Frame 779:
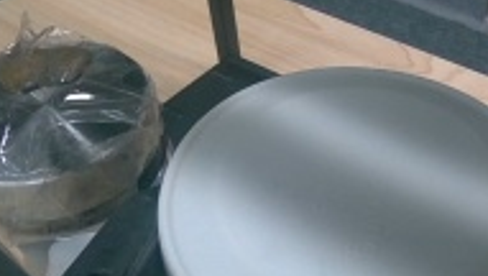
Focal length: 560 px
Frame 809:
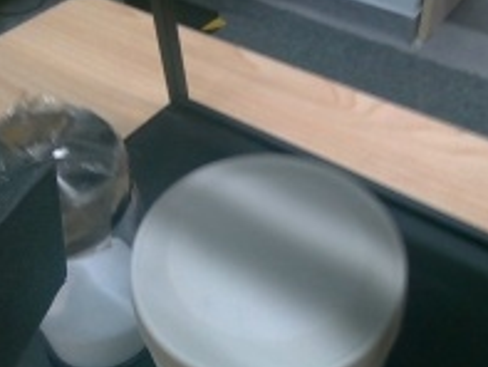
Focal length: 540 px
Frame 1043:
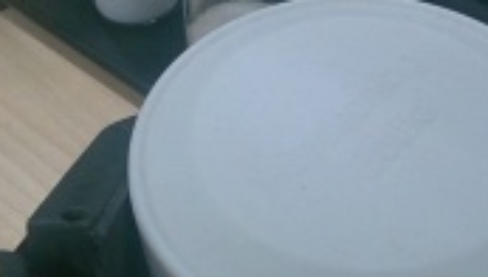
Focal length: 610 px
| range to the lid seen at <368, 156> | 0.075 metres |
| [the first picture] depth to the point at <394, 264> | 0.071 metres |
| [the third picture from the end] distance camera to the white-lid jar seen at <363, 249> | 0.073 metres |
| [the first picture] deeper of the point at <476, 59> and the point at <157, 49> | the point at <476, 59> |
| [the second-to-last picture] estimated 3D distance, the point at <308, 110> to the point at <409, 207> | 0.117 metres |
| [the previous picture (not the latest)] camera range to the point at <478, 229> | 0.292 metres |
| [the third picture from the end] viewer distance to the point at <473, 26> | 1.453 metres |
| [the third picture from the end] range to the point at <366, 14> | 1.550 metres |
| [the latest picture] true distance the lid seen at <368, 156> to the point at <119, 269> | 0.034 metres |
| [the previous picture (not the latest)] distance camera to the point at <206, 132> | 0.367 metres |
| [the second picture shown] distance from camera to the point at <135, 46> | 0.472 metres |
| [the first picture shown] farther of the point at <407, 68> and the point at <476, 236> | the point at <407, 68> |
